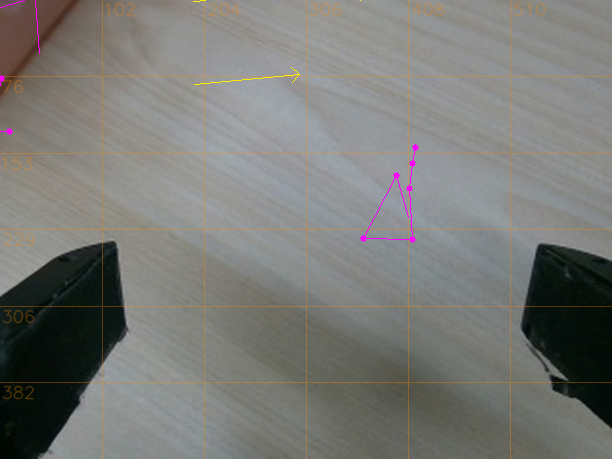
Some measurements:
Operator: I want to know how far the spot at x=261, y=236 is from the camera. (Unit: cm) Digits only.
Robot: 13.8
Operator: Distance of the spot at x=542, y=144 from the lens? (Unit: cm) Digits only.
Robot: 14.6
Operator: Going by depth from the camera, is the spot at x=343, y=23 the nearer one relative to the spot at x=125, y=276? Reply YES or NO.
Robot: NO
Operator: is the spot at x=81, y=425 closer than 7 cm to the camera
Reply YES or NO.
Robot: NO
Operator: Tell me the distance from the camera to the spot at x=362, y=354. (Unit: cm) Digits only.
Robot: 12.9
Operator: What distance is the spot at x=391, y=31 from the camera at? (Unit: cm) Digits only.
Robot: 15.7
